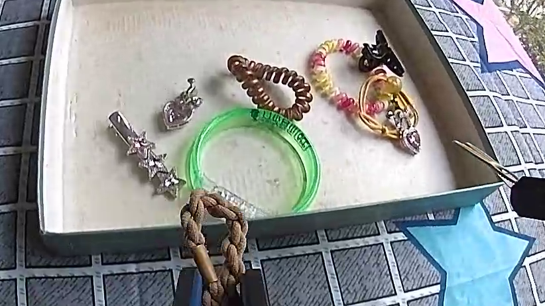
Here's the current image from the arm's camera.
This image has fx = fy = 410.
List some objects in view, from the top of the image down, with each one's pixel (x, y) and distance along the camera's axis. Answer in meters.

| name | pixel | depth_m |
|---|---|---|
| black butterfly hair clip | [372, 57] | 0.284 |
| brown spiral hair tie | [252, 76] | 0.252 |
| pink yellow beaded bracelet | [321, 78] | 0.284 |
| silver heart pendant | [178, 111] | 0.253 |
| green plastic bracelet | [288, 131] | 0.253 |
| silver heart pendant | [410, 140] | 0.268 |
| silver star hair clip | [165, 181] | 0.232 |

